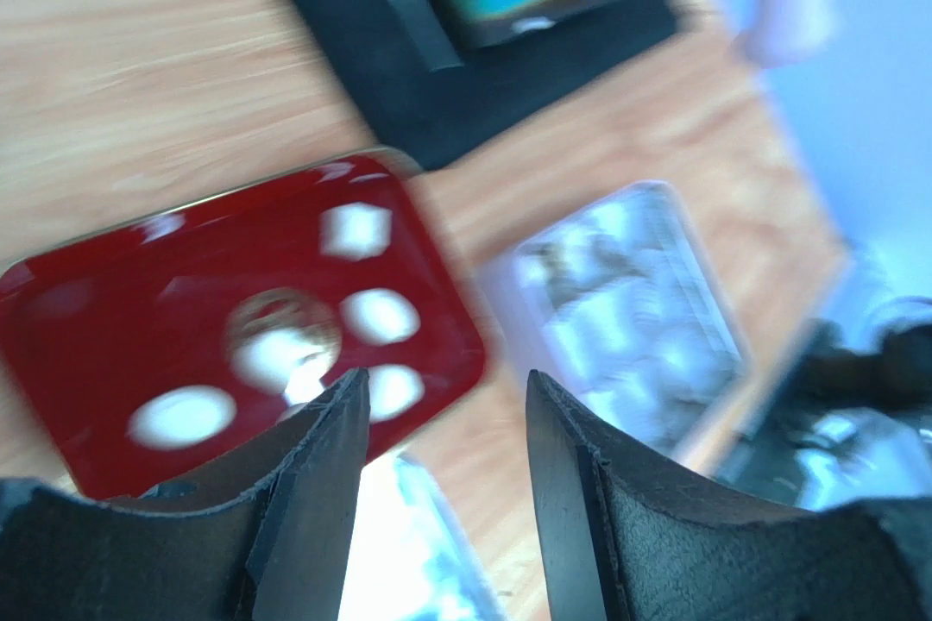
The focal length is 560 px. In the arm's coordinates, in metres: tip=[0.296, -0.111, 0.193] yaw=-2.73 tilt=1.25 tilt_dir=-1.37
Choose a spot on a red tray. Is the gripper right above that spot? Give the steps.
Red tray: pixel (84, 337)
Going straight down, the gripper lands at: (267, 441)
Offset right in the image ≈ -0.090 m
Offset up in the image ≈ 0.041 m
Image right, in the arm's axes = (cos(yaw), sin(yaw)) = (cos(-2.73), sin(-2.73)) = (-0.916, -0.400)
Image up, in the arm's axes = (-sin(yaw), cos(yaw)) = (0.400, -0.916)
Move = offset right · image right + offset up · image up = -0.090 · (-0.916, -0.400) + 0.041 · (0.400, -0.916) = (0.099, -0.002) m
Goal = tip + move = (0.296, -0.111) + (0.099, -0.002) = (0.395, -0.113) m
Distance to move = √(0.099² + (-0.002)²) = 0.099 m
Lined up (within 0.02 m)? 0.099 ≥ 0.02, so no
